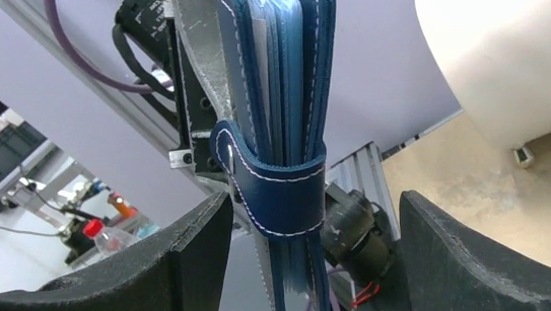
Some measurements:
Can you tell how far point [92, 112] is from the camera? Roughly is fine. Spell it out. nine hundred sixty millimetres
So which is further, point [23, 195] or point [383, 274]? point [23, 195]
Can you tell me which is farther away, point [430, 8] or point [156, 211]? point [156, 211]
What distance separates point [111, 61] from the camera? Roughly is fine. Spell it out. eight hundred fifteen millimetres
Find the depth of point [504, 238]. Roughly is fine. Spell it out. four hundred ninety-seven millimetres
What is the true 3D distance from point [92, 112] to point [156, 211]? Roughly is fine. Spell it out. two hundred ninety-nine millimetres
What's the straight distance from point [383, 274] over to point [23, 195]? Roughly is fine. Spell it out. one thousand sixteen millimetres
